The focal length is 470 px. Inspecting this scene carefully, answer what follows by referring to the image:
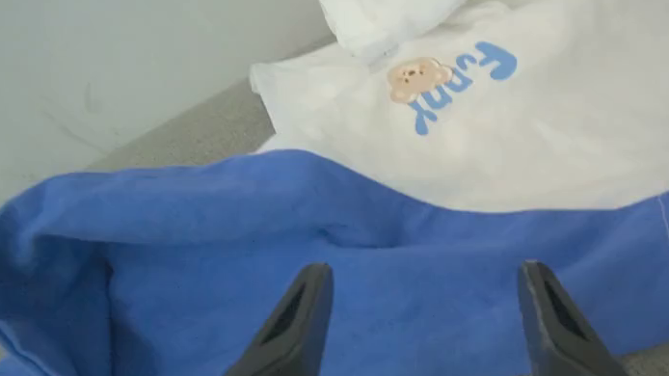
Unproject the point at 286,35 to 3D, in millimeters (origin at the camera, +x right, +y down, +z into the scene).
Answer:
(-47, -155, 510)

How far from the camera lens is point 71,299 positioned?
0.665 feet

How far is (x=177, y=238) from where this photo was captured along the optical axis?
18.1 centimetres

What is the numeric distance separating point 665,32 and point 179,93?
0.44 metres

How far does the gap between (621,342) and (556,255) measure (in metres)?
0.04

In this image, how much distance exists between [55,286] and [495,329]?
160 millimetres

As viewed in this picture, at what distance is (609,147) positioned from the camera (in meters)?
0.17

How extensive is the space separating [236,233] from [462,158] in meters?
0.09

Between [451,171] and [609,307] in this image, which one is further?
[451,171]

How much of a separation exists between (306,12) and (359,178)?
36.1 cm

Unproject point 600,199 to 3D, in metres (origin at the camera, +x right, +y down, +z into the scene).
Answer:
(0.099, 0.004, 0.163)

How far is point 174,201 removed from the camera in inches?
7.08

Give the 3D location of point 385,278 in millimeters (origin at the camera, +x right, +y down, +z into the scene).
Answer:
(18, 32, 168)

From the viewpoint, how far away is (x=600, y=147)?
0.576 ft

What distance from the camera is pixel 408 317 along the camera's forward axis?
0.530 feet

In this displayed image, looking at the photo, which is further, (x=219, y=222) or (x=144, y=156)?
(x=144, y=156)

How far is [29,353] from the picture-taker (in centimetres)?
17.3

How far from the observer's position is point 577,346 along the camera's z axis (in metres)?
0.07

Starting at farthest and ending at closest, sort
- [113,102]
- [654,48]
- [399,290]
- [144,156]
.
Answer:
[113,102] > [144,156] > [654,48] > [399,290]

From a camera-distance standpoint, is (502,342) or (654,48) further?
(654,48)

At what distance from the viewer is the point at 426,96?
20.2cm

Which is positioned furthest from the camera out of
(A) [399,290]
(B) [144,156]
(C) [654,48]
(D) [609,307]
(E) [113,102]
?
(E) [113,102]

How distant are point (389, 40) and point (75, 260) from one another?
0.558 ft
